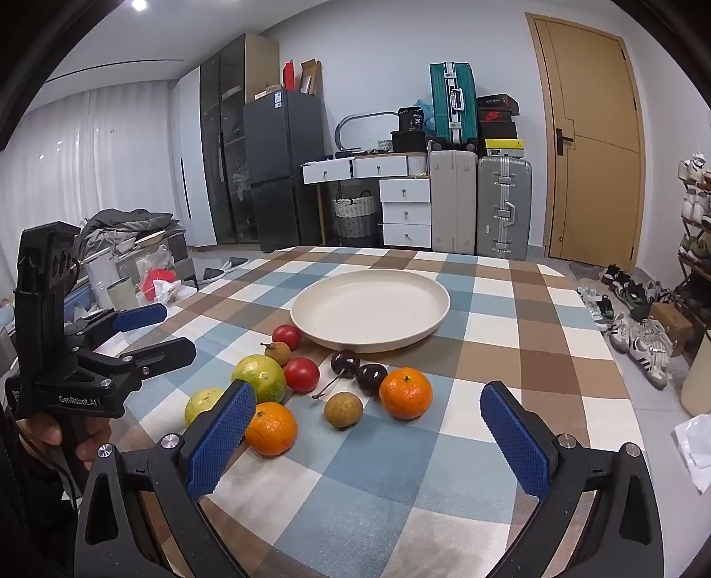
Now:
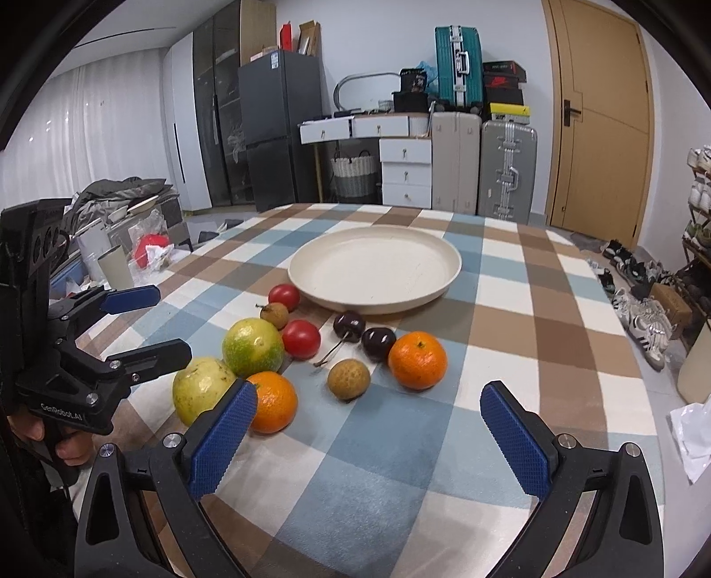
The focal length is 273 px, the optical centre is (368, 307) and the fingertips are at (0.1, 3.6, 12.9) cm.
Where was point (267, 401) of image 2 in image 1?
[271, 427]
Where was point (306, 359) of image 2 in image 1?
[306, 393]
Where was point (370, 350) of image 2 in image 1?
[363, 385]
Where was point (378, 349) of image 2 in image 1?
[371, 384]
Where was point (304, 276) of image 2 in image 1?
[305, 317]
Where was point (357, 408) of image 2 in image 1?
[351, 435]
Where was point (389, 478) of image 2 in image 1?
[379, 496]
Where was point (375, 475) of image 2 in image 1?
[366, 493]
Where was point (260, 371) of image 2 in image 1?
[265, 401]
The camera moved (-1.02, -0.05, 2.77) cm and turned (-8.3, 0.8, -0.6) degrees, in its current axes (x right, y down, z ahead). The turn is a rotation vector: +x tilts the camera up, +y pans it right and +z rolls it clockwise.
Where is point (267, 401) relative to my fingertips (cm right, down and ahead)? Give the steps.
Match in image 1: (271, 427)
Lens distortion: too large to triangulate
Depth by eye ≈ 17.0 cm
Right of the camera ≈ -6.9 cm
Down from the camera ≈ 6.4 cm
From the fingertips = (right, down, depth) - fingertips = (-6.9, 6.4, 17.0) - (0.1, 3.6, 12.9) = (-7.0, 2.8, 4.1) cm
Between the fingers? no
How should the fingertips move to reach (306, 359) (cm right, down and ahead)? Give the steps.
Match in image 1: (306, 393)
Lens distortion: small
Without the rotation = (306, 393) rotated by (8.3, -0.8, 0.6) degrees = (303, 351)
Parallax in y = 351 - 359 = -8 px, too small to triangulate
Depth by eye ≈ 24.9 cm
Right of the camera ≈ -5.9 cm
Down from the camera ≈ 4.9 cm
From the fingertips = (right, down, depth) - fingertips = (-5.9, 4.9, 24.9) - (0.1, 3.6, 12.9) = (-6.0, 1.3, 12.0) cm
Between the fingers? no
